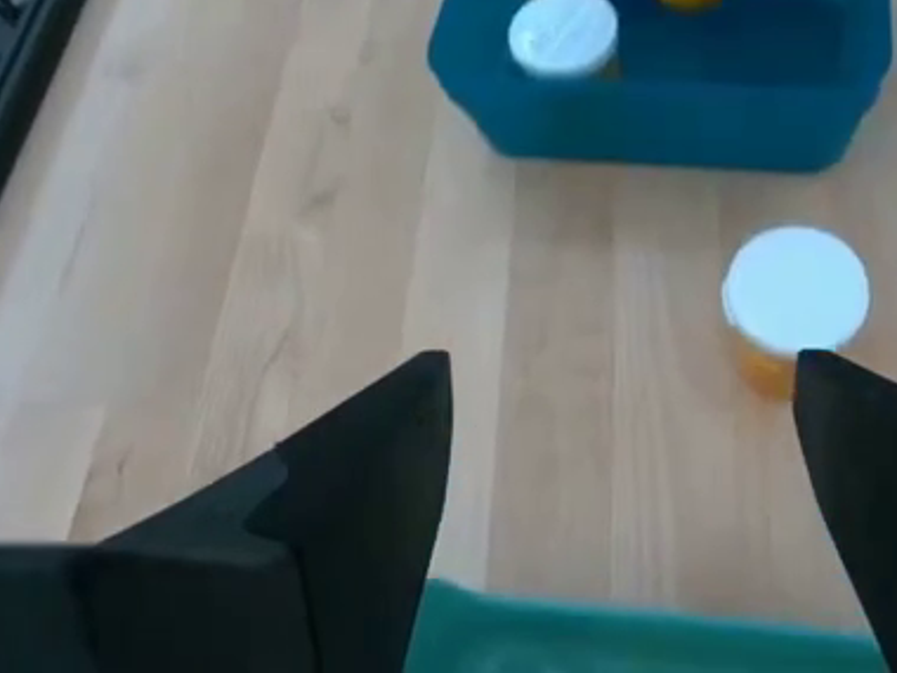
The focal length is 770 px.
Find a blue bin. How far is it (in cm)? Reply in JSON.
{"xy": [744, 90], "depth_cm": 28.4}
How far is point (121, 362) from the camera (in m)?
0.36
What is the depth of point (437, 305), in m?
0.34
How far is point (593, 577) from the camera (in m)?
0.28
